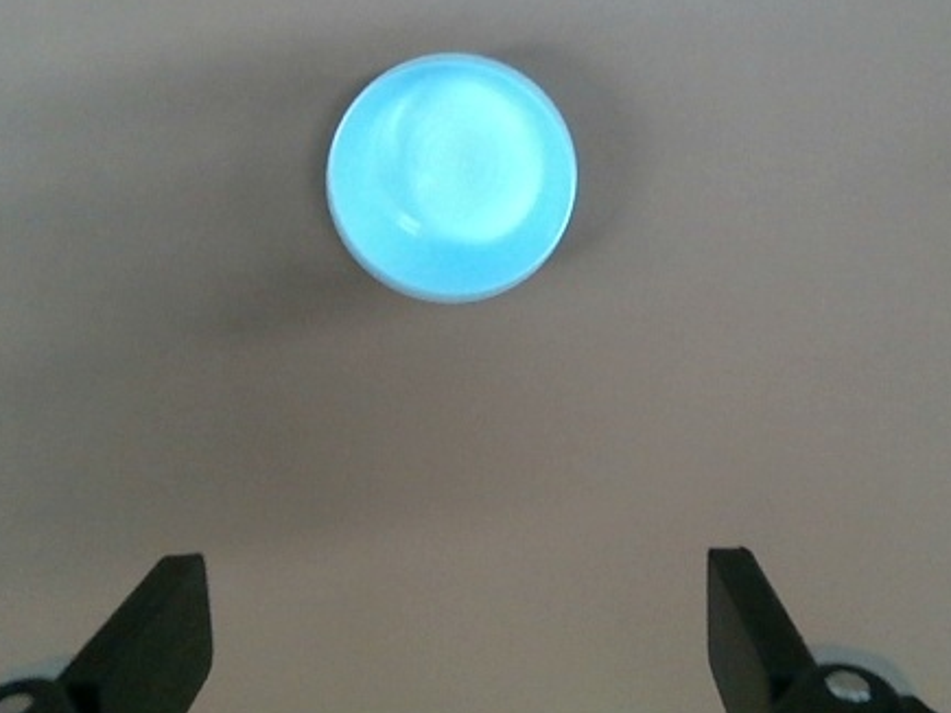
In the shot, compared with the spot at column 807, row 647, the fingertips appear higher.
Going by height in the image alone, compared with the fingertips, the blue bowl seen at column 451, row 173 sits higher.
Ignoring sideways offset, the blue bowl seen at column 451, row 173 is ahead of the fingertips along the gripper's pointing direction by 0.298m.
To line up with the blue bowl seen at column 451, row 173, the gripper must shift left.
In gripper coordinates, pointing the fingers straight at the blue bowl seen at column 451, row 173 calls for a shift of 0.020m to the left and 0.070m up.
